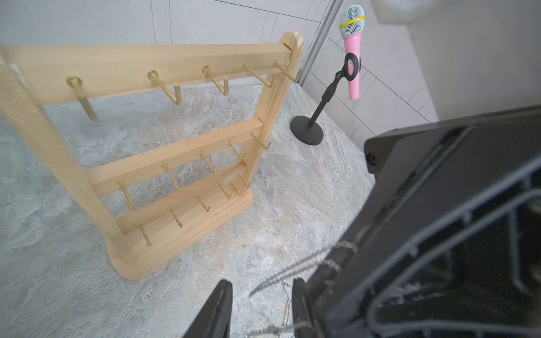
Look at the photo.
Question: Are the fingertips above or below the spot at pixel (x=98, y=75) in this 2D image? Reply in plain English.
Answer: The fingertips appear below the spot at pixel (x=98, y=75) in the 2D image.

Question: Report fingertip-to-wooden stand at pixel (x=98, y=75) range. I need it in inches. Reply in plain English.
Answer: Close to 5.4 in.

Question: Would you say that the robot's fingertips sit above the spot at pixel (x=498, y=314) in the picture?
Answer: Yes.

